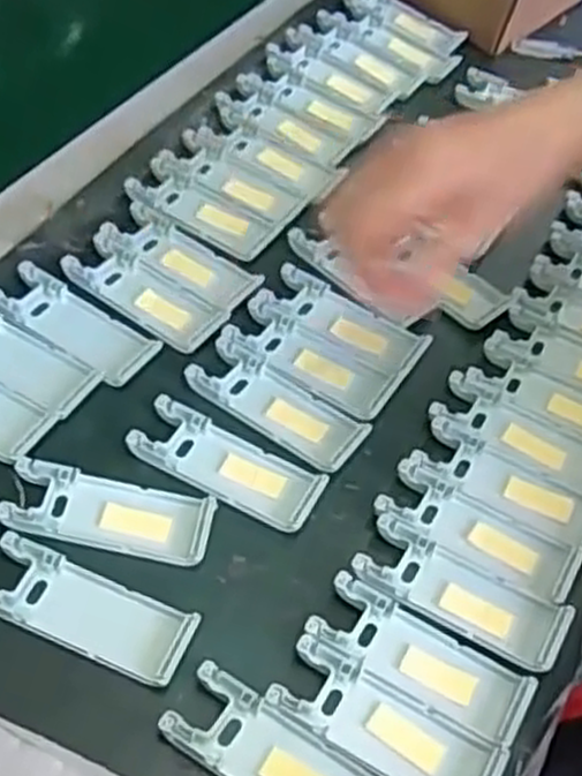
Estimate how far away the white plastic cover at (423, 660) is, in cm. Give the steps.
Edge pixels: (334, 588), (532, 699)
Real span ≈ 10.8 cm
Apparent span = √((532 − 334)² + (699 − 588)²) = 227 px
Focal length ≈ 890 px
Distance = focal length × real span / apparent span = 890 × 10.8 / 227 = 42.3 cm
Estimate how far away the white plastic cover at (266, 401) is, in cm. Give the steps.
Edge pixels: (191, 364), (347, 461)
Real span ≈ 10.4 cm
Apparent span = √((347 − 191)² + (461 − 364)²) = 184 px
Distance = focal length × real span / apparent span = 890 × 10.4 / 184 = 50.3 cm
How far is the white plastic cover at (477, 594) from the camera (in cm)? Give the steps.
Edge pixels: (359, 554), (558, 656)
Real span ≈ 11.2 cm
Apparent span = √((558 − 359)² + (656 − 554)²) = 224 px
Distance = focal length × real span / apparent span = 890 × 11.2 / 224 = 44.5 cm
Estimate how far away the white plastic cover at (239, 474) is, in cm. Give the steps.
Edge pixels: (132, 430), (307, 518)
Real span ≈ 10.6 cm
Apparent span = √((307 − 132)² + (518 − 430)²) = 196 px
Distance = focal length × real span / apparent span = 890 × 10.6 / 196 = 48.1 cm
